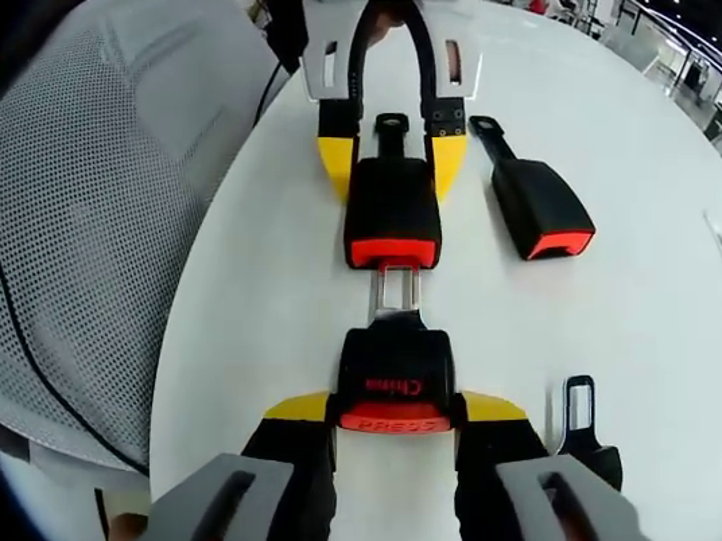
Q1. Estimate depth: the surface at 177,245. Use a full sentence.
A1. The surface at 177,245 appears at a camera distance of 19.9 centimetres.

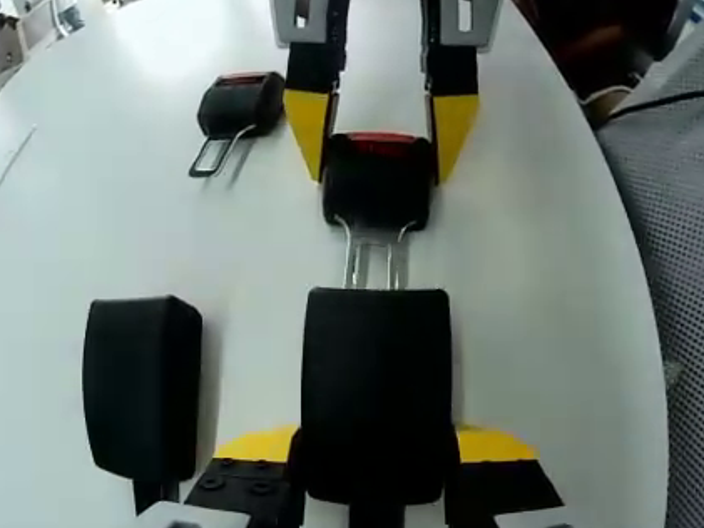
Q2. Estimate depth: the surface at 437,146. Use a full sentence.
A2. The surface at 437,146 appears at a camera distance of 16.0 centimetres.

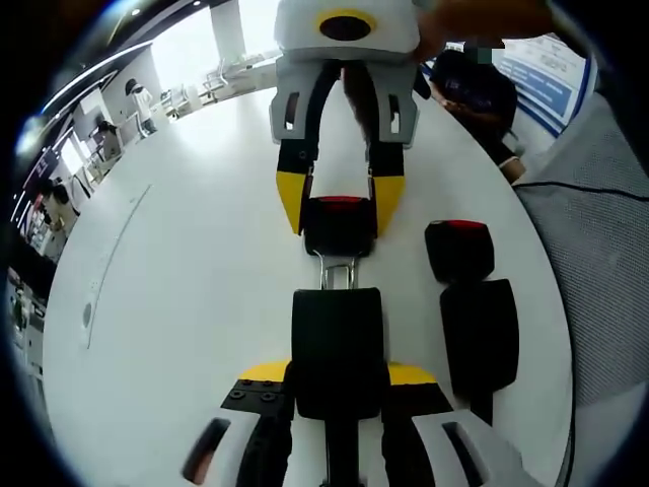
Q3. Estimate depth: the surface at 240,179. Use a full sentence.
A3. The surface at 240,179 appears at a camera distance of 22.5 centimetres.

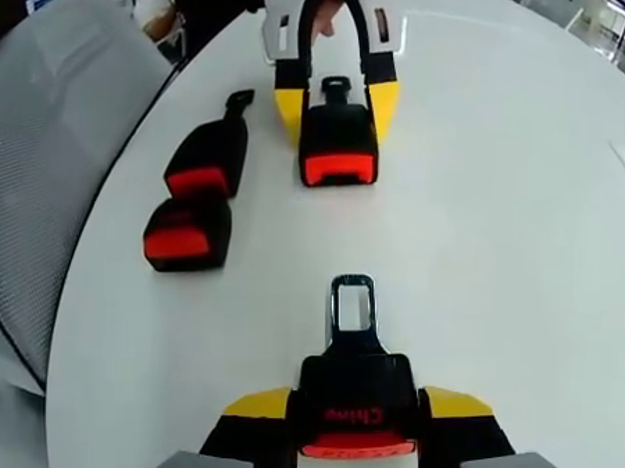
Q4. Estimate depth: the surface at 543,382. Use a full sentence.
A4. The surface at 543,382 appears at a camera distance of 11.3 centimetres.

